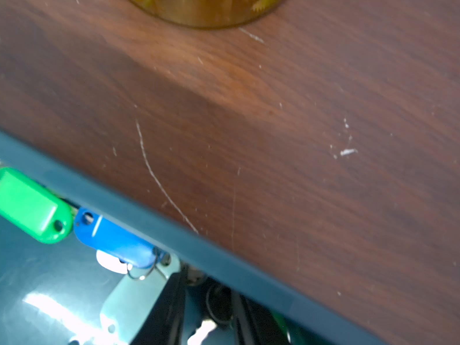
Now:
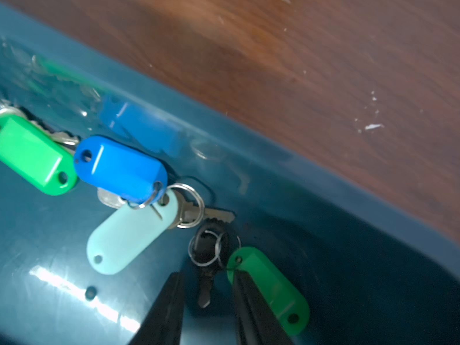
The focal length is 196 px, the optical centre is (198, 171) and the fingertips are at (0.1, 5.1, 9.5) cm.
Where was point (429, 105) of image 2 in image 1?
[398, 129]
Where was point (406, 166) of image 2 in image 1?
[382, 187]
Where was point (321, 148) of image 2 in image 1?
[300, 175]
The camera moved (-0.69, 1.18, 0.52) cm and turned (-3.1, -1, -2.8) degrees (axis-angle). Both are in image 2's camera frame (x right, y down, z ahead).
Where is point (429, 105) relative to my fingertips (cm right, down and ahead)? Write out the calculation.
Same point in image 1: (398, 129)
Lens distortion: small
Corrected for the turn = (398, 129) rotated by (3.1, 1, 2.8) degrees = (410, 127)
Disparity in y = 127 − 105 = 22 px
Pixels from centre = 127 − 171 = -44 px
Depth = (focal length × move down − pixels from centre × move ahead) ÷ disparity = (196 × 1.18 − (-44) × 0.52) ÷ 22 = (231.28 − (-22.88)) ÷ 22 = 254.16 ÷ 22 = 11.6 cm
Right of the camera ≈ 13.7 cm
Down from the camera ≈ -3.7 cm
Offset = (right, down, depth) − fingertips = (13.7, -3.7, 11.6) − (0.1, 5.1, 9.5) = (13.6, -8.8, 2.1) cm
Between the fingers? no
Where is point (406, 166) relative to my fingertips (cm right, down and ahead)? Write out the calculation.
Same point in image 1: (382, 187)
Lens distortion: small
Corrected for the turn = (382, 187) rotated by (3.1, 1, 2.8) degrees = (387, 186)
Disparity in y = 186 − 166 = 20 px
Pixels from centre = 186 − 171 = 15 px
Depth = (focal length × move down − pixels from centre × move ahead) ÷ disparity = (196 × 1.18 − 15 × 0.52) ÷ 20 = (231.28 − 7.8) ÷ 20 = 223.48 ÷ 20 = 11.2 cm
Right of the camera = (x − centre x) × depth ÷ focal length = (406 − 198) × 11.2 ÷ 196 = 11.9 cm
Down from the camera = (y − centre y) × depth ÷ focal length = (166 − 171) × 11.2 ÷ 196 = -0.3 cm
Offset = (right, down, depth) − fingertips = (11.9, -0.3, 11.2) − (0.1, 5.1, 9.5) = (11.8, -5.4, 1.7) cm
Between the fingers? no
